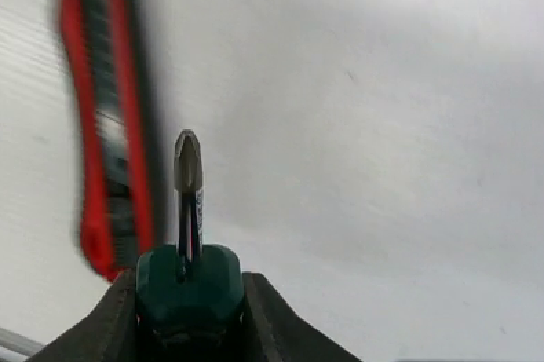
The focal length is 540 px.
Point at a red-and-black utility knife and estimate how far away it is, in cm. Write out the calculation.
Location: (99, 18)
Edges: (74, 87), (150, 81)
Size in the image = sqrt((150 - 74)^2 + (87 - 81)^2) = 76 px
Actual size ≈ 2.9 cm
Distance = focal length * actual size / size in the image = 540 * 2.9 / 76 = 20.6 cm
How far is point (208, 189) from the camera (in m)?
0.23
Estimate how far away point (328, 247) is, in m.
0.23
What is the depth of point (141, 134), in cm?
20.8
